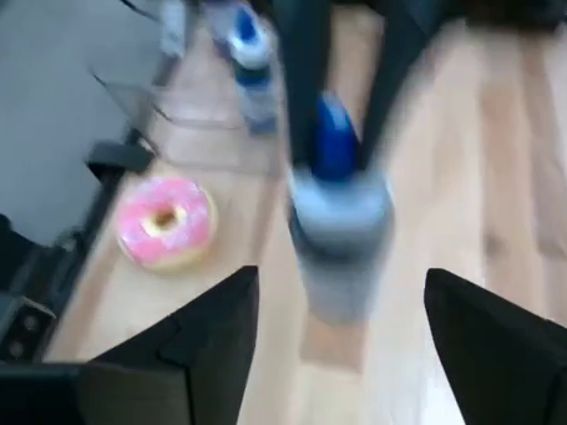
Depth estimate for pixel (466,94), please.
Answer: From where the picture was taken, pixel (466,94) is about 0.405 meters away.
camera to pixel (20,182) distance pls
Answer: The distance between the lens and pixel (20,182) is 1.475 meters.
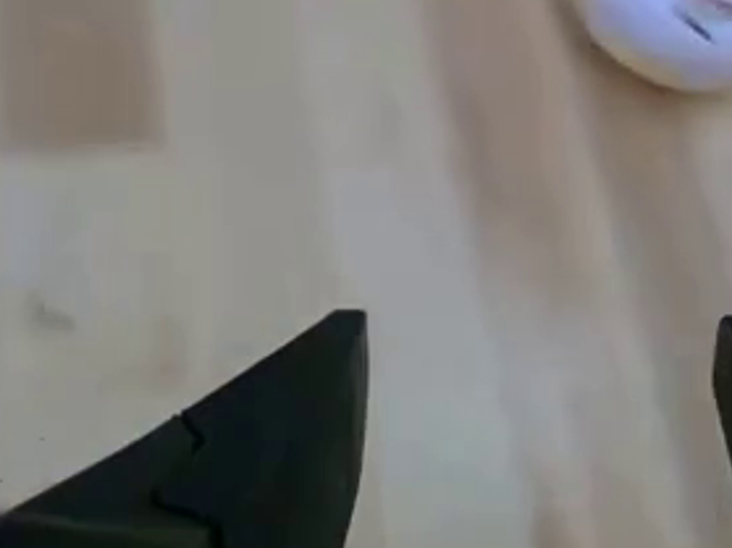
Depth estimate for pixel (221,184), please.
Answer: From where the picture was taken, pixel (221,184) is about 0.262 meters away.
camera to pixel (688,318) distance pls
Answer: The distance between the lens and pixel (688,318) is 0.256 meters.
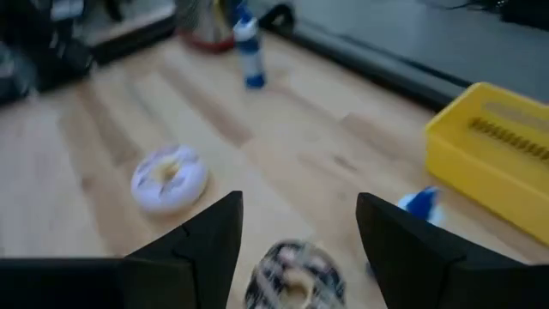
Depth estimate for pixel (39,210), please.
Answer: From where the picture was taken, pixel (39,210) is about 0.325 meters away.
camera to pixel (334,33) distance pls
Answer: The distance between the lens and pixel (334,33) is 0.529 meters.
